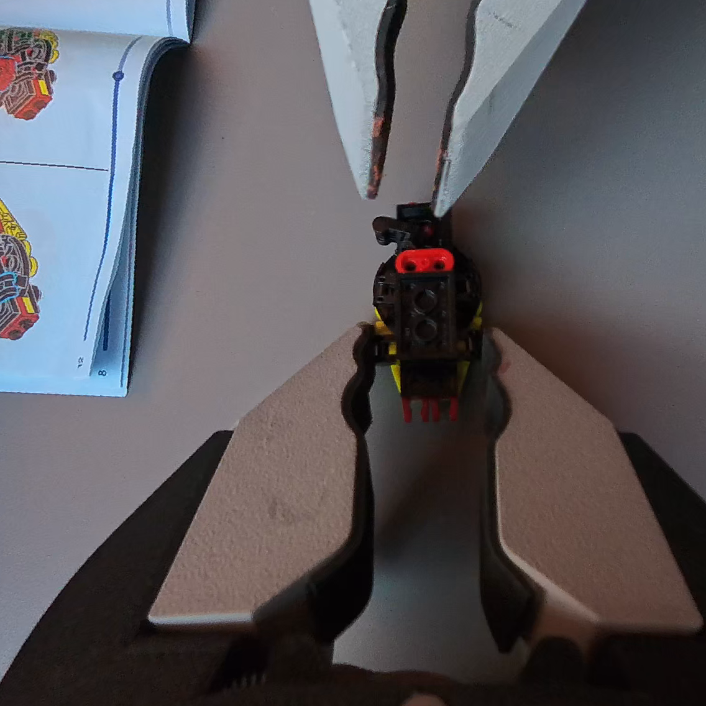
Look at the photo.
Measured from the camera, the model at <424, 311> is 13.1 centimetres away.
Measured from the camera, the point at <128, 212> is 16.4 centimetres away.
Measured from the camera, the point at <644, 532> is 6.7 centimetres away.
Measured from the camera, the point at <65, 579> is 14.9 centimetres away.
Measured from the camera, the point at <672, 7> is 17.8 centimetres away.
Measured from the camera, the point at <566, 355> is 14.7 centimetres away.
